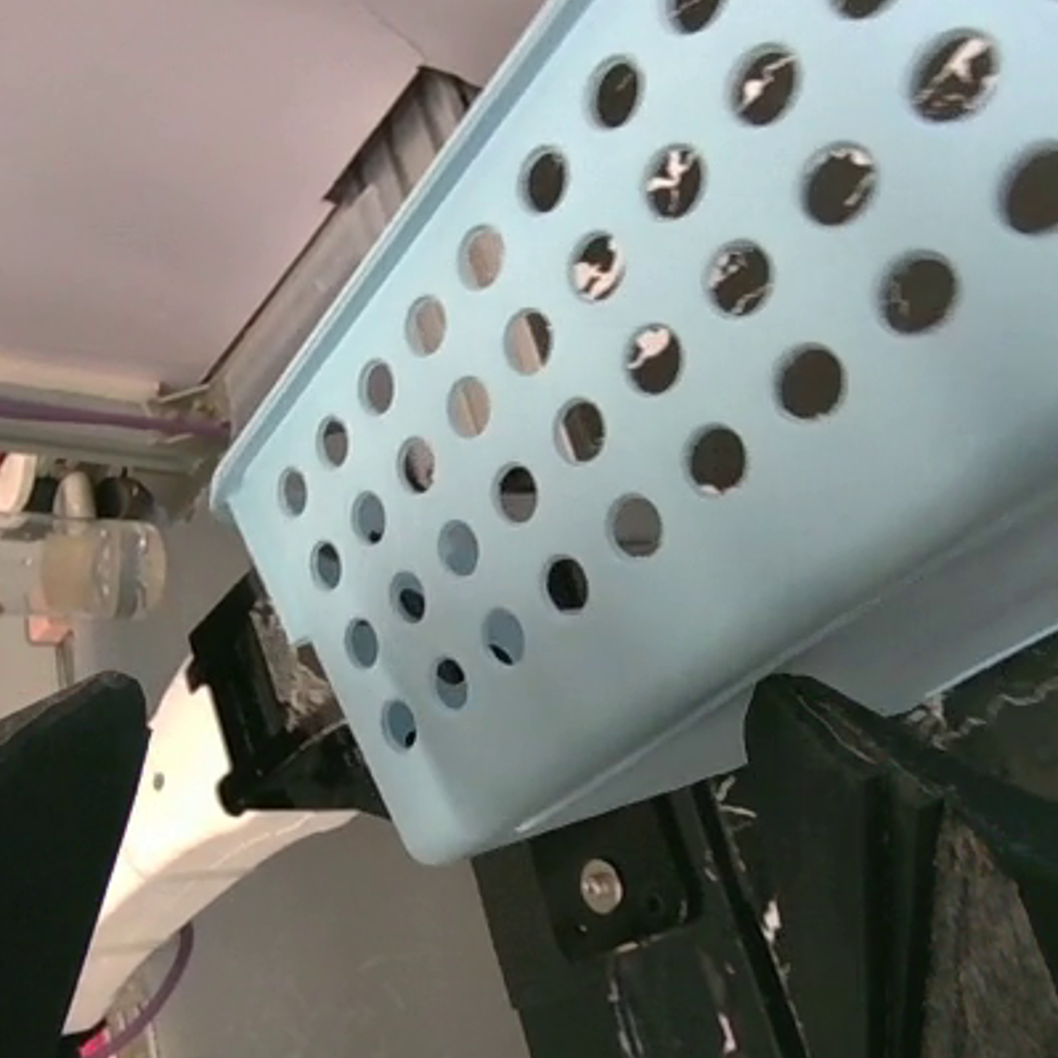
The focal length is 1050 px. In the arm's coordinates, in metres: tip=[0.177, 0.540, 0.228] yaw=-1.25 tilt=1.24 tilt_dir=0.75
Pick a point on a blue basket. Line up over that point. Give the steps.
Blue basket: at (855, 303)
Where the gripper would land: (493, 691)
Gap right in the image ≈ 0.064 m
Gap up in the image ≈ 0.039 m
Image right, in the arm's axes = (cos(yaw), sin(yaw)) = (cos(-1.25), sin(-1.25)) = (0.315, -0.949)
Image up, in the arm's axes = (-sin(yaw), cos(yaw)) = (0.949, 0.315)
Move = gap right × image right + gap up × image up = 0.064 × (0.315, -0.949) + 0.039 × (0.949, 0.315) = (0.057, -0.048) m
Target = tip + move = (0.177, 0.540) + (0.057, -0.048) = (0.234, 0.492) m
Distance to move = √(0.057² + (-0.048)²) = 0.075 m
Lined up before moving (within 0.02 m)? 0.075 ≥ 0.02, so no
